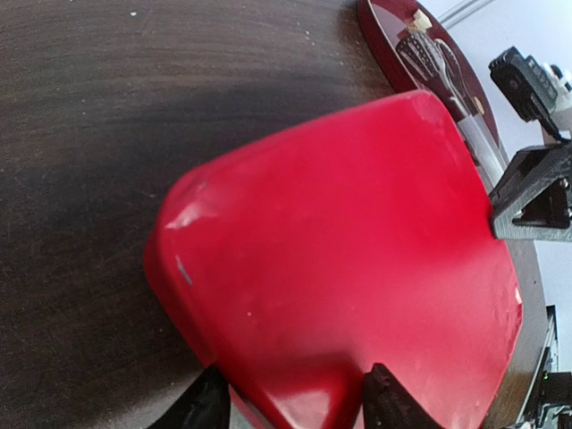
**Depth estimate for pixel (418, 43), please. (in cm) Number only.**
26.9

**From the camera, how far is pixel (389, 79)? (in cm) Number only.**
27.0

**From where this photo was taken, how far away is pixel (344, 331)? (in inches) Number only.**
3.5

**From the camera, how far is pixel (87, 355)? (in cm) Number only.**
9.7

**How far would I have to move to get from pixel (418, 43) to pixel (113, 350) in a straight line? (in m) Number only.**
0.367

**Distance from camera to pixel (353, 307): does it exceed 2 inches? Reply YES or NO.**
YES.

